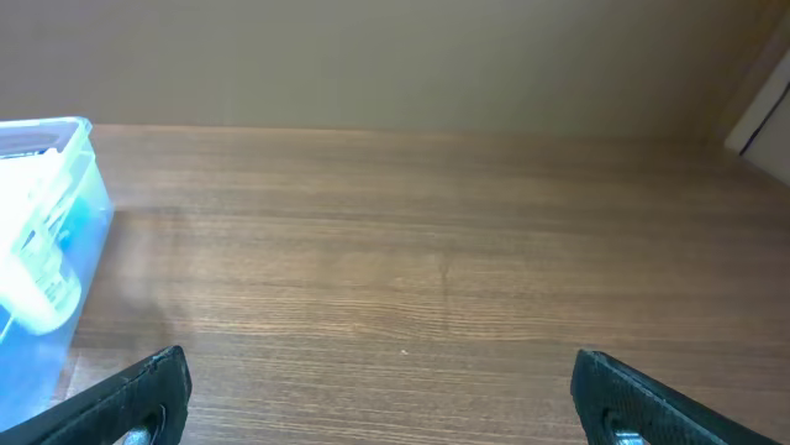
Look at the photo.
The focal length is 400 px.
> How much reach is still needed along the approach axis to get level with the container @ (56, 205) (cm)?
Ignoring sideways offset, the container @ (56, 205) is ahead of the fingertips along the gripper's axis by 17.5 cm.
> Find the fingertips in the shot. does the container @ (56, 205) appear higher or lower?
In the shot, the container @ (56, 205) appears higher than the fingertips.
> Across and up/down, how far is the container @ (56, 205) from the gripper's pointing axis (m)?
The sideways and vertical offset from the gripper's axis to the container @ (56, 205) is 0.228 m to the left and 0.031 m down.
